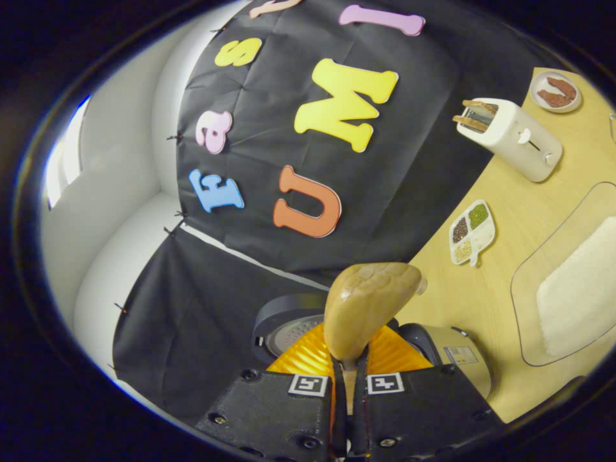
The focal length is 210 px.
[INFO] deeper object, the spot at pixel x=214, y=105 vs the spoon near x=364, y=308: The spot at pixel x=214, y=105.
[INFO] deeper object, the spot at pixel x=367, y=325 vs the cooker near x=438, y=350: The cooker near x=438, y=350.
[INFO] deeper object, the spot at pixel x=453, y=247 vs the spot at pixel x=177, y=290: The spot at pixel x=177, y=290.
[INFO] deeper object, the spot at pixel x=222, y=188 vs the spot at pixel x=414, y=338: The spot at pixel x=222, y=188.
[INFO] sensor-to-spot at pixel x=419, y=146 distance: 21 inches.
[INFO] true distance the cooker near x=438, y=350 to the spoon near x=364, y=308: 10 inches.
